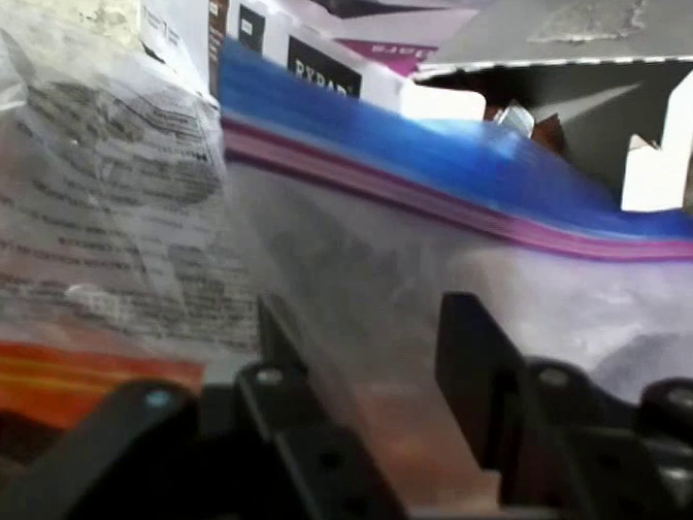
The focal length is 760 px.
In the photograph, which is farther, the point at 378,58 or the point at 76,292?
the point at 378,58

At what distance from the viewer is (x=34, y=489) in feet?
0.305

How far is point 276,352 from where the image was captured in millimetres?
139

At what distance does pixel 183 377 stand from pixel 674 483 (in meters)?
0.101

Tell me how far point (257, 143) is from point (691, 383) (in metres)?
0.094

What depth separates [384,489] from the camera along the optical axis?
0.307ft

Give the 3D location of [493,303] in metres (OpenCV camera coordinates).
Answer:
(0.034, 0.010, 0.189)

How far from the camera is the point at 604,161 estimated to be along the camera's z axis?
26.2cm

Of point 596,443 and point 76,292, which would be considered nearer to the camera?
point 596,443

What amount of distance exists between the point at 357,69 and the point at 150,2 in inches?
8.17

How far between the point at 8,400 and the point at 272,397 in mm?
64

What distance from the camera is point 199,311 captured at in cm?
19.5

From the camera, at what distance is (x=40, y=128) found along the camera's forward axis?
0.686 feet

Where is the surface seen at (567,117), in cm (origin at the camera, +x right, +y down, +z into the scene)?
(7.4, -4.9, 27.4)

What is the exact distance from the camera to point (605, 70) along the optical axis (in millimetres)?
255

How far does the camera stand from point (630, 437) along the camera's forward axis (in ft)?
0.358

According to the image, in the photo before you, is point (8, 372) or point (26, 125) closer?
point (8, 372)

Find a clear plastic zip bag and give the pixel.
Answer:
(542, 282)
